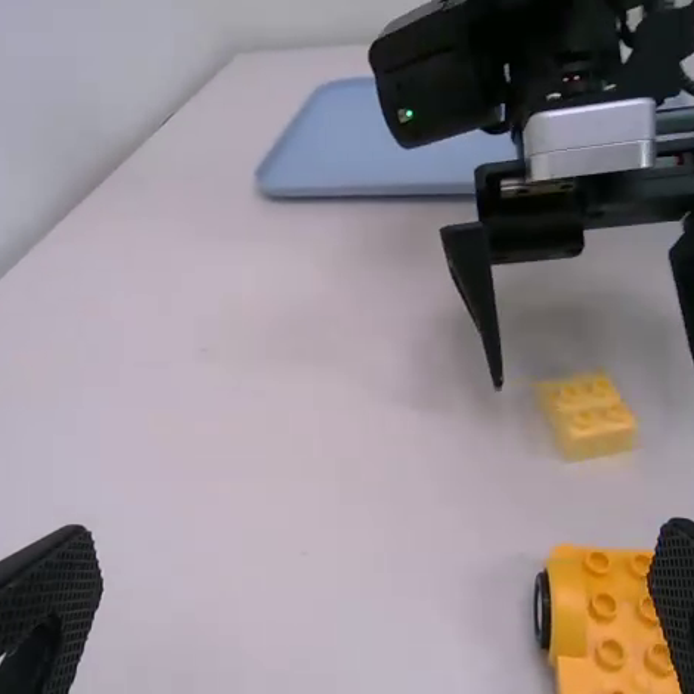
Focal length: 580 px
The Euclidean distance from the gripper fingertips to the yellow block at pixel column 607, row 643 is 14.5 centimetres.
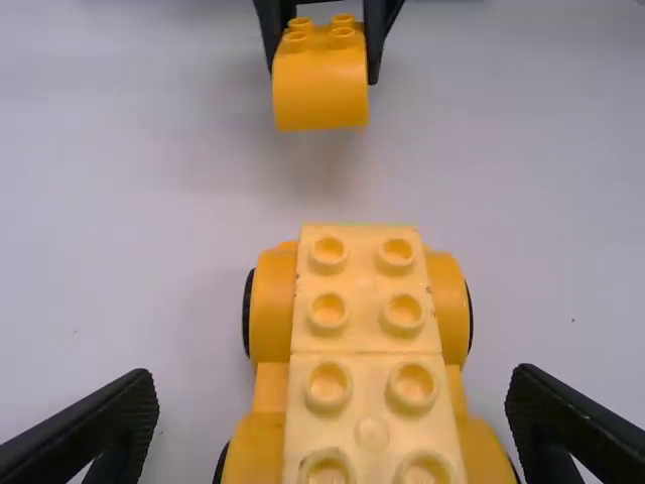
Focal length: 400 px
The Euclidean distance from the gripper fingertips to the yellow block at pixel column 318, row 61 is 10.4 centimetres.
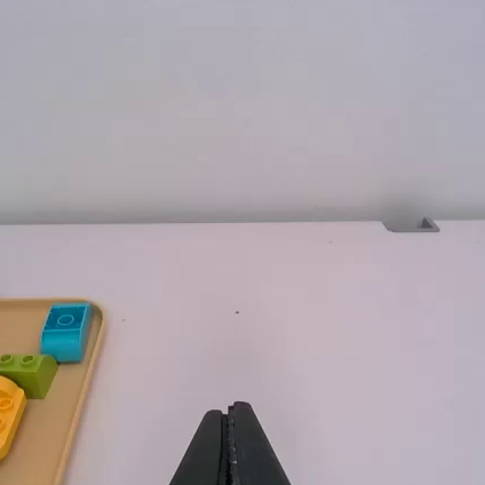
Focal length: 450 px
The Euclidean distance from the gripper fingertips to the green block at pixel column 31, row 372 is 26.7 centimetres.
